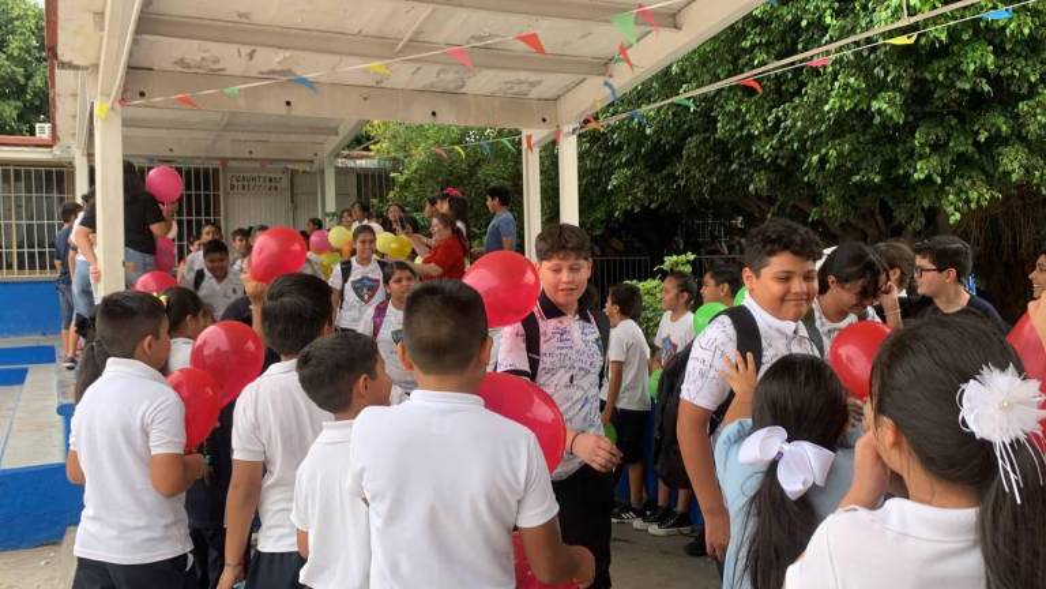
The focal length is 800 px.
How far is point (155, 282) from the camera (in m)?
4.355
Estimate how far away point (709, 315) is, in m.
4.320
